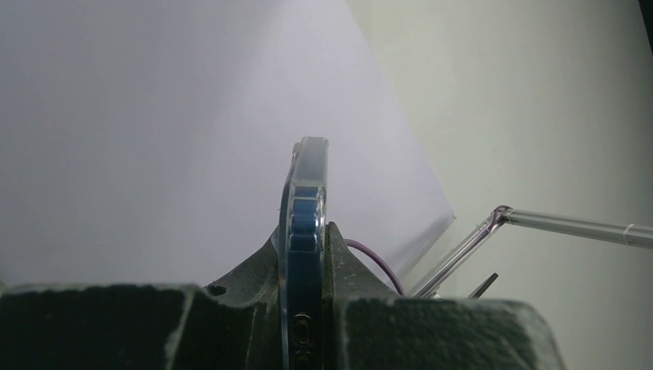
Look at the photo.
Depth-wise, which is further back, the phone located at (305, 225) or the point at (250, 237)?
point at (250, 237)
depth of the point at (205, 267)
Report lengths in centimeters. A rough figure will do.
71
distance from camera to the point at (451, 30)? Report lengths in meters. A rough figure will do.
1.02
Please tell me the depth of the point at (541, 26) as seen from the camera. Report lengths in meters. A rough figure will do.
1.17
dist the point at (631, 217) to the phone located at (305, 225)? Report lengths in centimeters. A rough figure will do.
188
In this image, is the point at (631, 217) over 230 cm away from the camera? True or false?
false
